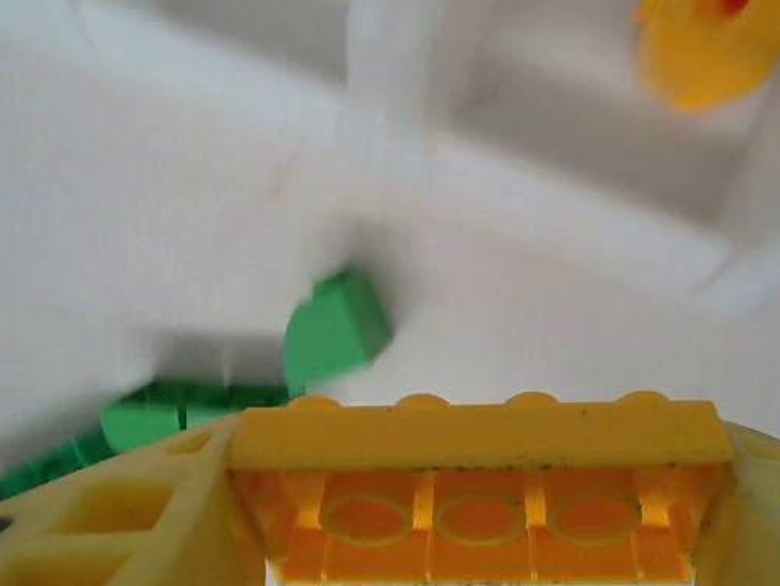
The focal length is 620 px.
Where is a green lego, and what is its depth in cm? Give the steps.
Pixel: (337, 329)
Edge pixels: (284, 347), (381, 307)
Size in the image = sqrt((381 - 284)^2 + (347 - 307)^2) = 105 px
Real size: about 3.8 cm
Depth = focal length * real size / size in the image = 620 * 3.8 / 105 = 22.4 cm
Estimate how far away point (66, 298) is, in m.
0.25
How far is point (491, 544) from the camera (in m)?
0.08
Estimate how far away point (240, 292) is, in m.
0.24
